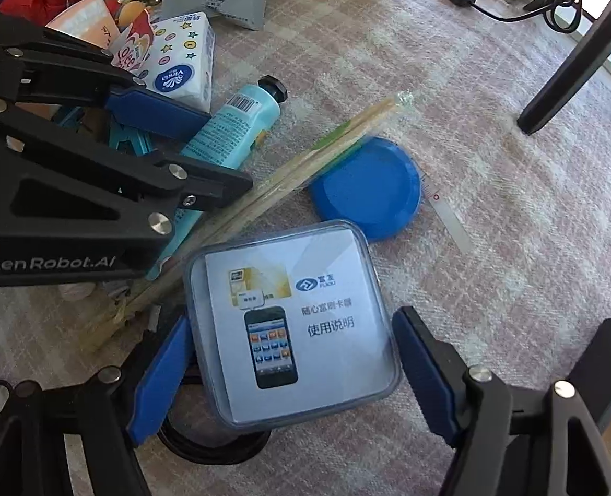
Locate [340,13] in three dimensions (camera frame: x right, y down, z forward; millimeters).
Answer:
(26, -162, 179)

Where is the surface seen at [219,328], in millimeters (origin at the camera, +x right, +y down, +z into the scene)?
(-29, 28, 106)

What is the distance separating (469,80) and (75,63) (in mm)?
213

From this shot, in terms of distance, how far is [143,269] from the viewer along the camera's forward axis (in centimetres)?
7.2

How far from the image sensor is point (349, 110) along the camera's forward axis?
0.158 metres

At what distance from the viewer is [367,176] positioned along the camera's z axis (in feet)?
0.442

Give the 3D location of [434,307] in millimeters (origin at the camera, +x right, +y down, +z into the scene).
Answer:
(58, 27, 135)

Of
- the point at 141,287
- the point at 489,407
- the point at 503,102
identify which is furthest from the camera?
the point at 503,102

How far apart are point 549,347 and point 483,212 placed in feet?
0.270

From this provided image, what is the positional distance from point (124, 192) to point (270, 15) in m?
0.182

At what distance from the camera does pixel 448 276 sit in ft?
0.452

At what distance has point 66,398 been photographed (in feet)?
0.206

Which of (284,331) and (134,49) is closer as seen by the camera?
(284,331)

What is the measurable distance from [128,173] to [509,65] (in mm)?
241

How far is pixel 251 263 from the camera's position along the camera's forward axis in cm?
11.5

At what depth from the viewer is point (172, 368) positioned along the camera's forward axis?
0.089 metres

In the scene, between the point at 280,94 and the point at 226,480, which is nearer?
the point at 226,480

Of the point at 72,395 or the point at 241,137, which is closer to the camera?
the point at 72,395

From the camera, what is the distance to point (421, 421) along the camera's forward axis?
124 millimetres

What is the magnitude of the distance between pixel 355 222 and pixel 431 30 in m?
0.160

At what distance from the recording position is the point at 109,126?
0.135 meters

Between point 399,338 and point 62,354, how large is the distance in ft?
0.559

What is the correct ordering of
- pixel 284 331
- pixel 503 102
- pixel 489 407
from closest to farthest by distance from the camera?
pixel 489 407, pixel 284 331, pixel 503 102
